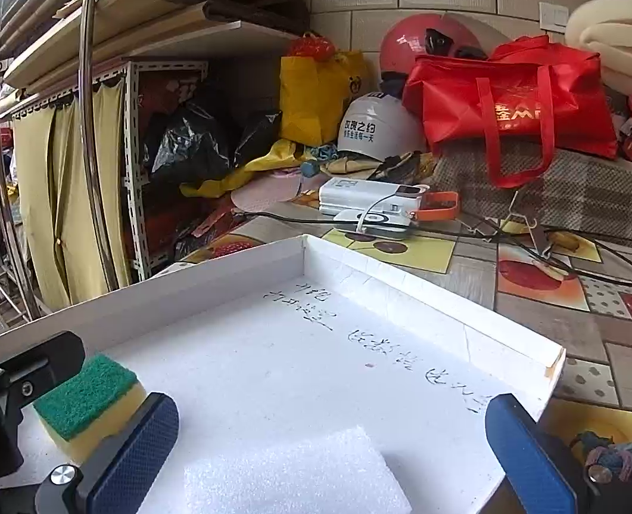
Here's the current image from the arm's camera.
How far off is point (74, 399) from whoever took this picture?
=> About 6.1 inches.
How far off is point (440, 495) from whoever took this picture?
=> About 5.5 inches.
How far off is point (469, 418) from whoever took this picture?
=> About 7.3 inches.
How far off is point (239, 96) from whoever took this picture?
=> About 43.9 inches.
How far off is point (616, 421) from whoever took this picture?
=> About 6.4 inches.
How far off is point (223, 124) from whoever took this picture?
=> About 36.1 inches.
